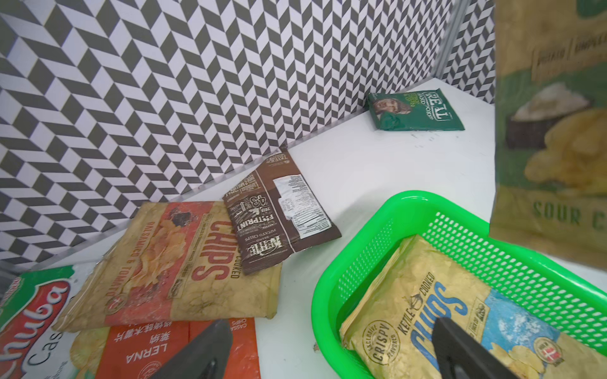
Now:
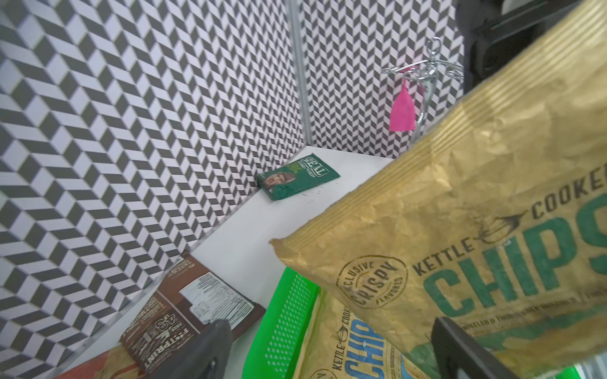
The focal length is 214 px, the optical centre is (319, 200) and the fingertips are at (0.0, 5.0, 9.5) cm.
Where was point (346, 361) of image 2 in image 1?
[413, 330]
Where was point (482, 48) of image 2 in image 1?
out of view
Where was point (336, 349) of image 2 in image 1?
[405, 312]
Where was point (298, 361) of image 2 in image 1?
[362, 299]
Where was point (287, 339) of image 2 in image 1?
[358, 274]
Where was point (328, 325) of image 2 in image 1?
[404, 285]
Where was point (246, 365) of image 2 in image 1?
[321, 281]
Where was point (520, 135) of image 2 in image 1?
out of view
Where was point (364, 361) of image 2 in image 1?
[429, 339]
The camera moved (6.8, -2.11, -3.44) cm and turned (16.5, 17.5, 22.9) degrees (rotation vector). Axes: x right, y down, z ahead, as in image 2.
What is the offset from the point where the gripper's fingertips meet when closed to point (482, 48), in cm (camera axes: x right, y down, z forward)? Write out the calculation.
Match in image 1: out of view, so can't triangulate
Depth by eye ~ 13.8 cm
Right of the camera ~ 10.5 cm
Down from the camera ~ -9.3 cm
Offset = (right, down, depth) - fingertips = (10.5, -9.3, 13.8) - (0.0, 5.0, 9.5) = (10.5, -14.3, 4.3) cm
Between the fingers? no
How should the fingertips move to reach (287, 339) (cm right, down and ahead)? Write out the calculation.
Match in image 1: (358, 274)
Lens distortion: small
With the camera's turn undone = (358, 274) rotated by (-16.5, -17.5, -22.9) degrees = (336, 336)
Shift in x = 336 - 287 = 49 px
Pixels from centre = 336 - 319 = 17 px
Depth = (focal length * move right - pixels from centre * move ahead) / shift = (214 * 6.8 - 17 * (-3.44)) / 49 = (1455.2 - (-58.48)) / 49 = 1513.68 / 49 = 30.9 cm
Right of the camera ~ -4.8 cm
Down from the camera ~ 18.9 cm
Offset = (right, down, depth) - fingertips = (-4.8, 18.9, 30.9) - (0.0, 5.0, 9.5) = (-4.8, 13.9, 21.4) cm
Between the fingers? no
